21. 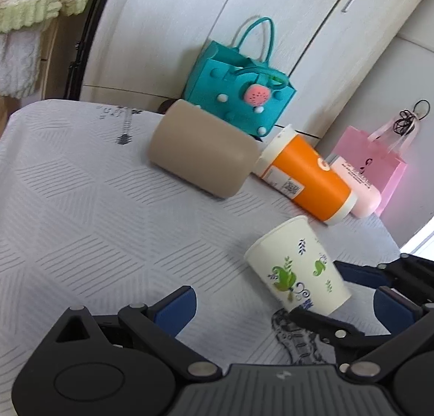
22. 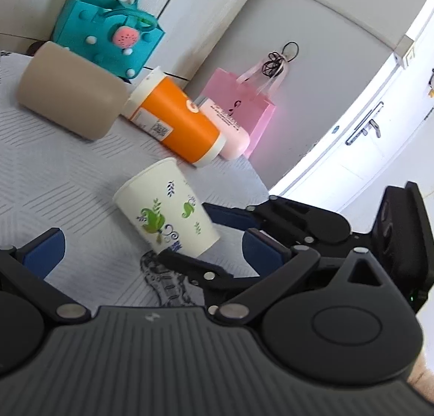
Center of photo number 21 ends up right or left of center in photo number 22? Left
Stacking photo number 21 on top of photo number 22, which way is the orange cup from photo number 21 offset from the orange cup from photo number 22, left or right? Right
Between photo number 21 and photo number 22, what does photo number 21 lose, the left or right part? Right
